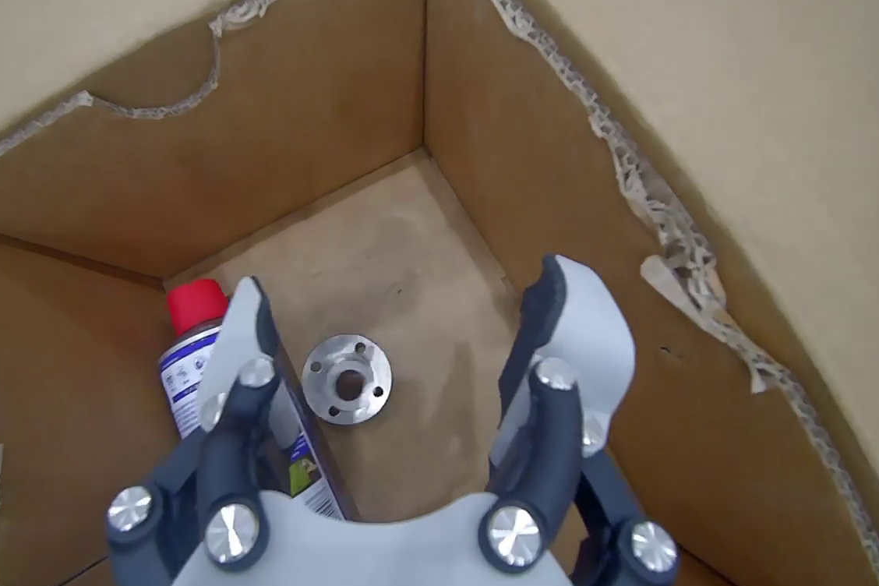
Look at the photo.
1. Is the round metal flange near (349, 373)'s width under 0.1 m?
yep
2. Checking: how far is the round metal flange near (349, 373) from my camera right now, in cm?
about 24 cm
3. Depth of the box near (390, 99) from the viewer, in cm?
about 20 cm
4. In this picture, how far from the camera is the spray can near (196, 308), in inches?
about 8 in
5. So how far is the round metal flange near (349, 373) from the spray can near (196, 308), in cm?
about 10 cm
